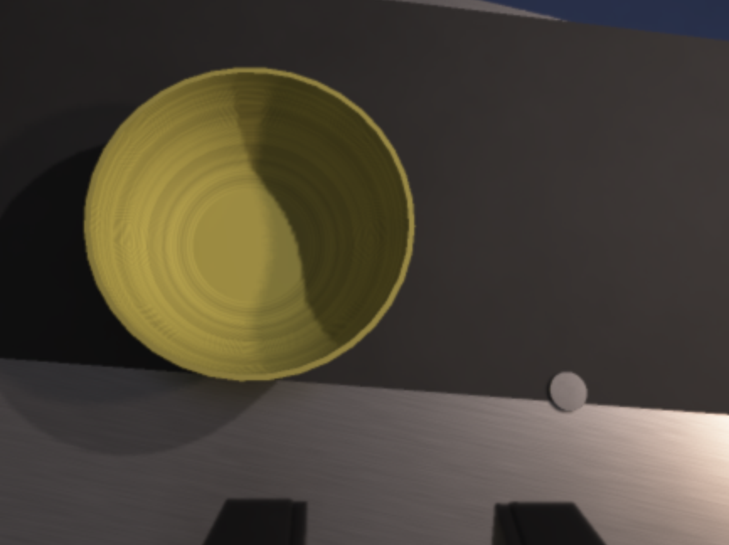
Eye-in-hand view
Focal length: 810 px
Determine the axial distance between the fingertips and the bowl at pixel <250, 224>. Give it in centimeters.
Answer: Approximately 37.9 centimeters
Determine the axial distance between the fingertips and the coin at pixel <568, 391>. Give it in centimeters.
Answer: Approximately 34.2 centimeters
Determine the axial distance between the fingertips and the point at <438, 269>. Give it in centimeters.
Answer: Approximately 37.9 centimeters
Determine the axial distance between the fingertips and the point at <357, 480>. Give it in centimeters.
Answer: Approximately 30.4 centimeters
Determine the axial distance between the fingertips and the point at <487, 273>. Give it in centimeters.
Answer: Approximately 38.1 centimeters
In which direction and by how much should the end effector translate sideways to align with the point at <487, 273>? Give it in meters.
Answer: Right: 0.087 meters
